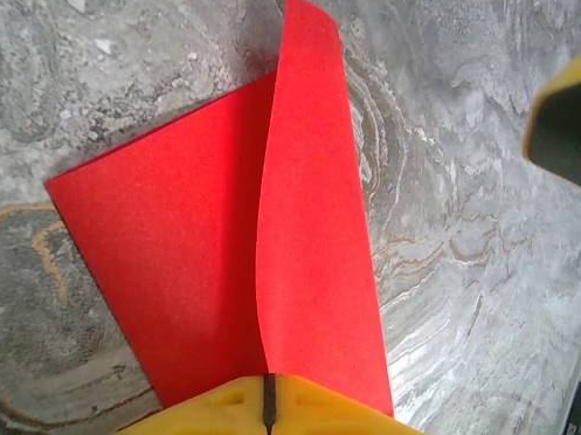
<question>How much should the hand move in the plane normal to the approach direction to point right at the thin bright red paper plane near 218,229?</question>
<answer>Left 10mm / up 35mm.</answer>
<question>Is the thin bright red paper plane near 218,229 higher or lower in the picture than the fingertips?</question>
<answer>Higher.</answer>
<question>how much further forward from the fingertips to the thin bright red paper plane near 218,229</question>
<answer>Approximately 9mm.</answer>
